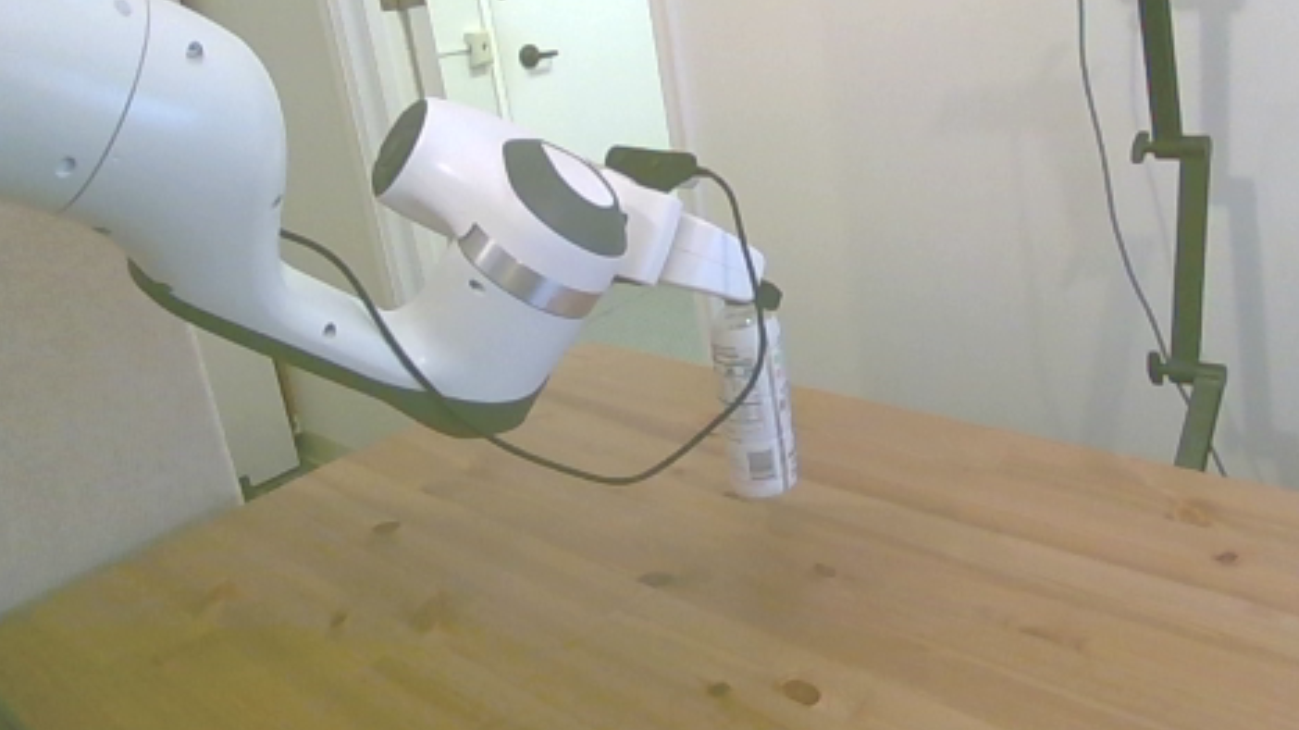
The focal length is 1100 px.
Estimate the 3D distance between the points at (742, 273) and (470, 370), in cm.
20.8
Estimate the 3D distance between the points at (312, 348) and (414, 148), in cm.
14.0
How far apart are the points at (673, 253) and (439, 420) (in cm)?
19.1
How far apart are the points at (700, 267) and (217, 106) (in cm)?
34.4
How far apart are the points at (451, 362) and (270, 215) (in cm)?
15.4
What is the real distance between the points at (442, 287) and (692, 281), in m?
0.173
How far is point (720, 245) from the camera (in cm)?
76.1
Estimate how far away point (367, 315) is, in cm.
63.9
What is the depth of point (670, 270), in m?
0.751
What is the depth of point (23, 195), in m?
0.465
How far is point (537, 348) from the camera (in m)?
0.659
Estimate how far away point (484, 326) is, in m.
0.645
